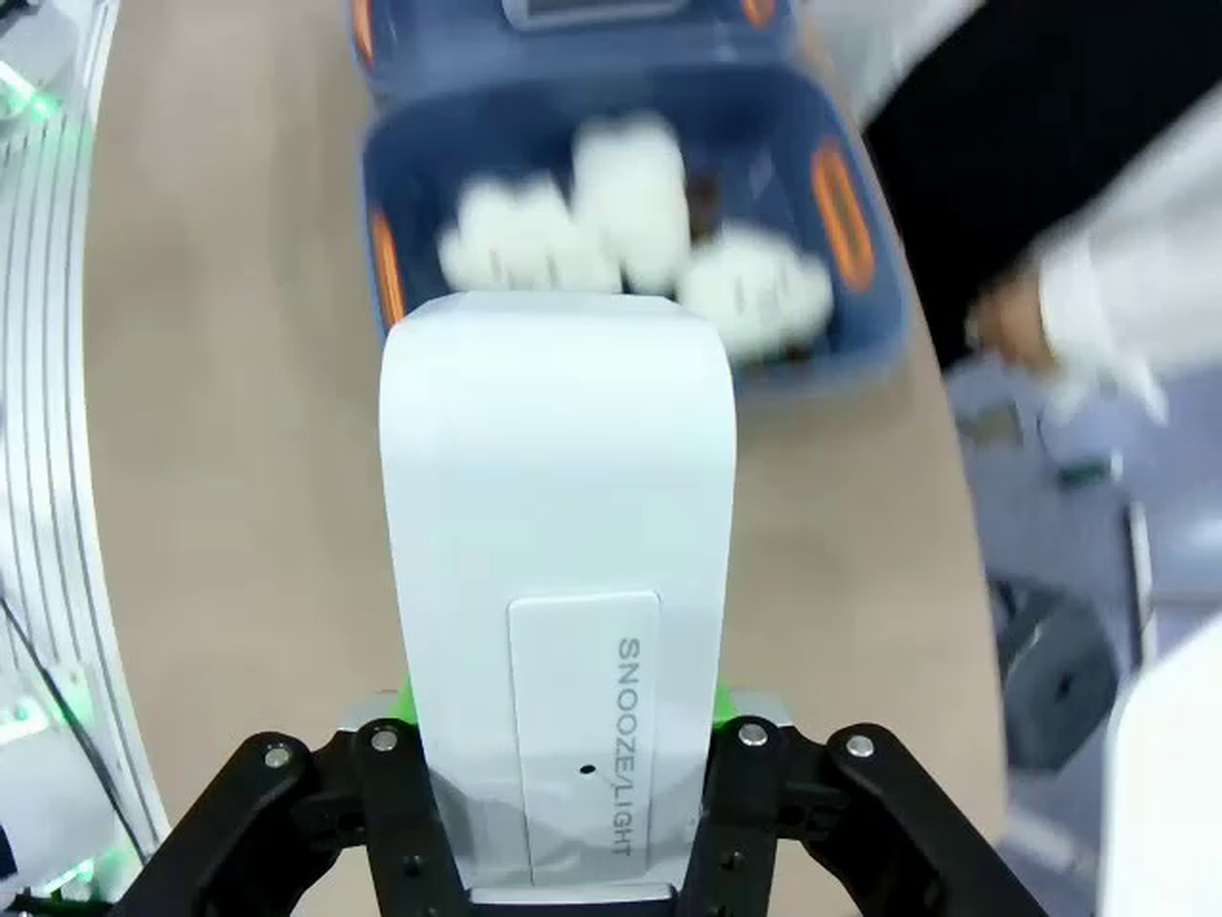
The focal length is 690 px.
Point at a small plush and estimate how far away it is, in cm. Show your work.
Location: (760, 291)
Opposite edges: (712, 241), (807, 343)
Span in the image = √((807 − 712)² + (343 − 241)²) = 139 px
Actual span ≈ 8.4 cm
Distance from the camera = focal length × actual span ÷ span in the image = 690 × 8.4 ÷ 139 = 41.7 cm
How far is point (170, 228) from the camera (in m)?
0.398
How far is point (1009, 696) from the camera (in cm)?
90.3
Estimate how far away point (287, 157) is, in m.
0.415
